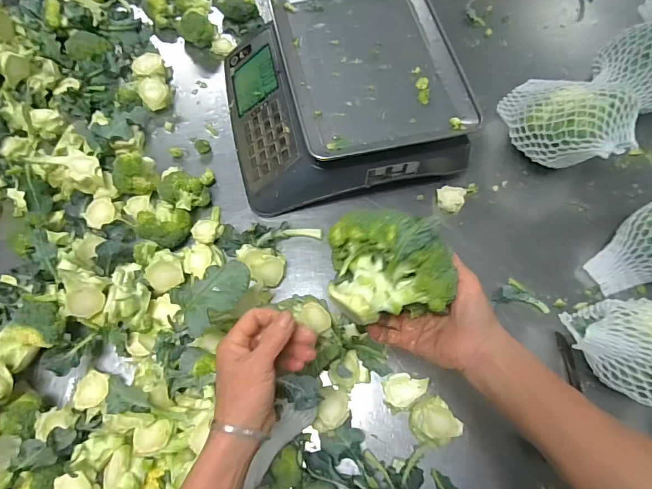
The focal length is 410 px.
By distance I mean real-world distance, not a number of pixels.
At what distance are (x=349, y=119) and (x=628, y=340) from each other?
42.5 cm

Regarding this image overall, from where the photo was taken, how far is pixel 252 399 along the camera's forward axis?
0.32 metres

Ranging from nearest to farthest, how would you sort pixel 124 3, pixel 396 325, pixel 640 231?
pixel 396 325, pixel 640 231, pixel 124 3

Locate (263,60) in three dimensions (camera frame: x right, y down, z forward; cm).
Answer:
(-10.0, -28.8, 64.6)

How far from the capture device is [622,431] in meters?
0.31

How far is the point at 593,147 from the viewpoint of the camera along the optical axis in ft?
1.79

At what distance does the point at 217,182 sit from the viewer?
25.33 inches

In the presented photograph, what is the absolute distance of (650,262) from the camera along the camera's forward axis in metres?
0.54

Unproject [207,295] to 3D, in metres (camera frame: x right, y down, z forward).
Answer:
(-0.130, 0.056, 0.439)

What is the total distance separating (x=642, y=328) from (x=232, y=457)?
0.46 m

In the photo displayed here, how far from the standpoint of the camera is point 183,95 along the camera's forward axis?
707 millimetres

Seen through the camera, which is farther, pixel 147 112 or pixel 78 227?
pixel 147 112

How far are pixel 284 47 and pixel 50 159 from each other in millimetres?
369

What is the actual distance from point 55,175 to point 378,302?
0.54 metres

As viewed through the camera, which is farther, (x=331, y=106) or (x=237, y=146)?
(x=237, y=146)

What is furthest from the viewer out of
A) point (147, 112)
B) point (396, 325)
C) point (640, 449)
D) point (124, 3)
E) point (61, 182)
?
point (124, 3)

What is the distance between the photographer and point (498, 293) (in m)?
0.57

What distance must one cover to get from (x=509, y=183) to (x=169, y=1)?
68.4cm

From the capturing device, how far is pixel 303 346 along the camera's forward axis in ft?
1.24

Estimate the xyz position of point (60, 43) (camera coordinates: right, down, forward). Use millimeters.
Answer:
(-447, -335, 680)

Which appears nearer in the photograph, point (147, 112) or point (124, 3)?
point (147, 112)

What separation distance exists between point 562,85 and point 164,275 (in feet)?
2.06

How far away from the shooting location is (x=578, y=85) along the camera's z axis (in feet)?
1.93
